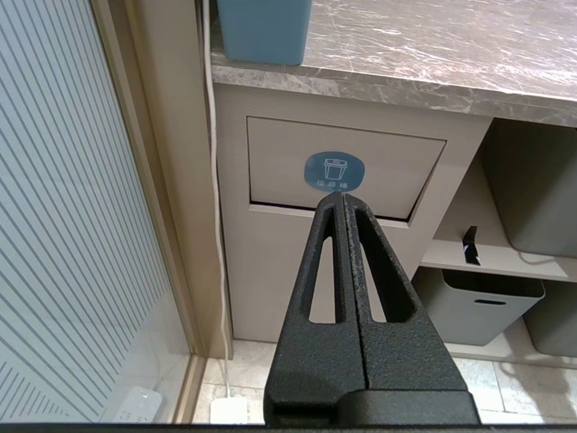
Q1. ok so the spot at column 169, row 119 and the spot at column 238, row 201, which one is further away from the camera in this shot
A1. The spot at column 238, row 201

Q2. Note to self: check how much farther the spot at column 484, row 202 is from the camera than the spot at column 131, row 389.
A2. 13.4 inches

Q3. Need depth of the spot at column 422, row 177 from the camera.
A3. 26.1 inches

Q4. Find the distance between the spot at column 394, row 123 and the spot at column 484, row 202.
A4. 21.3 inches

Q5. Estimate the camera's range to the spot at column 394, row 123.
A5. 23.0 inches

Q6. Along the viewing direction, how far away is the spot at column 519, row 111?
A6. 19.9 inches

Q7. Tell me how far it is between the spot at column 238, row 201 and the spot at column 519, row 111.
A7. 19.0 inches

